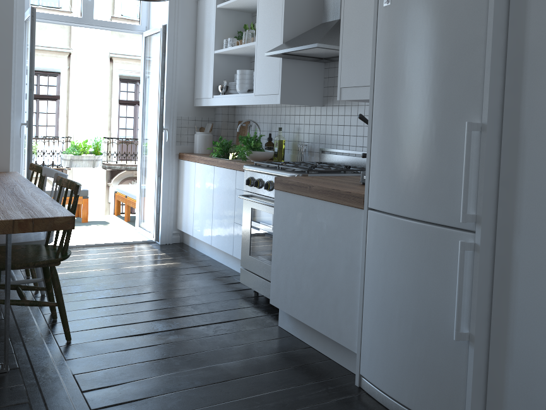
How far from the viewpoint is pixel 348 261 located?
2.66 metres

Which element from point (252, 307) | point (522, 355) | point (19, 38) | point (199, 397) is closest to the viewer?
point (522, 355)

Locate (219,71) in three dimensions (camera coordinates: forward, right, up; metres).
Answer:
(4.94, -0.49, 1.21)

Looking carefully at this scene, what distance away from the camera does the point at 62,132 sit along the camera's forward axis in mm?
12532

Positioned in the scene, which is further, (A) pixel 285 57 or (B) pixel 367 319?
(A) pixel 285 57

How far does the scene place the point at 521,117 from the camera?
1.92 metres

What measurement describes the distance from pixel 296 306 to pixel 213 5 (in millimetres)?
3032

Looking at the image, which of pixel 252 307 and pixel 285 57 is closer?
pixel 252 307

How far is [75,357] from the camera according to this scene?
109 inches

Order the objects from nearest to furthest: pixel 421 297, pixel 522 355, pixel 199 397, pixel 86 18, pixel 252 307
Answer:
pixel 522 355
pixel 421 297
pixel 199 397
pixel 252 307
pixel 86 18

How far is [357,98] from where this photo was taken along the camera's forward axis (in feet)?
9.94

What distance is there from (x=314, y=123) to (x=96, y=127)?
977 centimetres

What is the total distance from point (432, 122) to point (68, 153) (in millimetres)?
5235

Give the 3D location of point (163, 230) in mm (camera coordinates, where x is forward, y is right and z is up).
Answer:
(5319, -1047, -244)

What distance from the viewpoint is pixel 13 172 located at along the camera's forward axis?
14.3ft

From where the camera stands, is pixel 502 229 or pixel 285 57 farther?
pixel 285 57

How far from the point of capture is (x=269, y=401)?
2.45 m

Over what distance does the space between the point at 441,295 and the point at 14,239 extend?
242 centimetres

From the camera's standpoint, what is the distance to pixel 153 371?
268 cm

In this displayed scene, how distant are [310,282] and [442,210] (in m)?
0.99

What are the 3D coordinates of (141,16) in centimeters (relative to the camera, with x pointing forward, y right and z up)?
(539, -132, 189)

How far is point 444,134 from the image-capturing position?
2.10 meters

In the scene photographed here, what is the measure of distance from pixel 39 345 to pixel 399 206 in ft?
6.33
